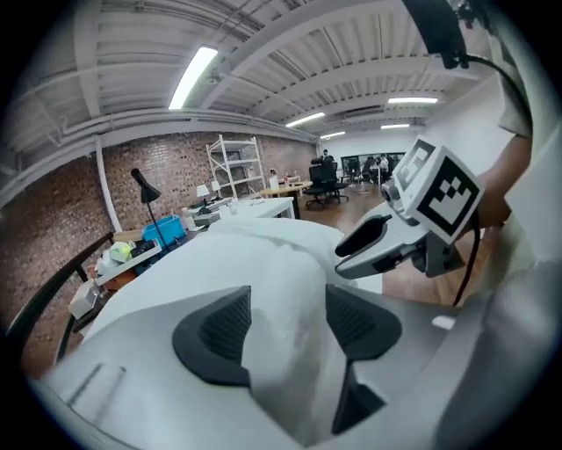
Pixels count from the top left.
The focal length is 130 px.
Is it the point at (x=173, y=137) or the point at (x=368, y=197) that's closer to the camera?
=> The point at (x=173, y=137).
The point at (x=289, y=138) is how far from the camera?
=> 4.80m.
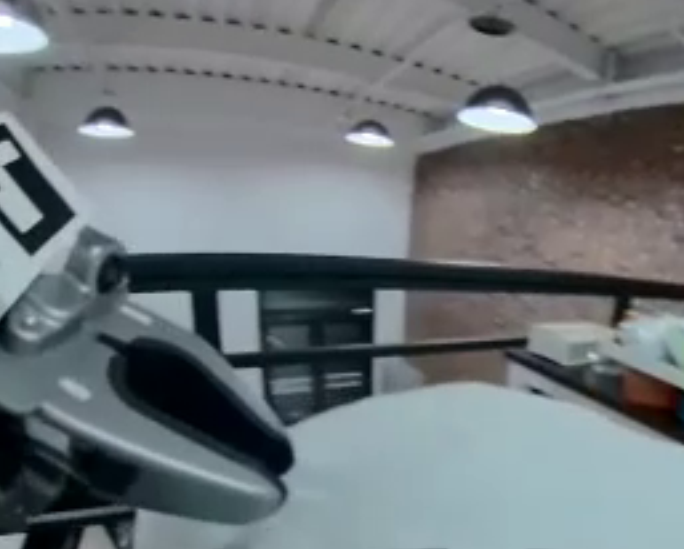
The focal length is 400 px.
Is it the point at (x=259, y=94) or the point at (x=259, y=49) that's closer to the camera?
=> The point at (x=259, y=49).
The point at (x=544, y=121) is how far from the camera?
=> 3.83m.
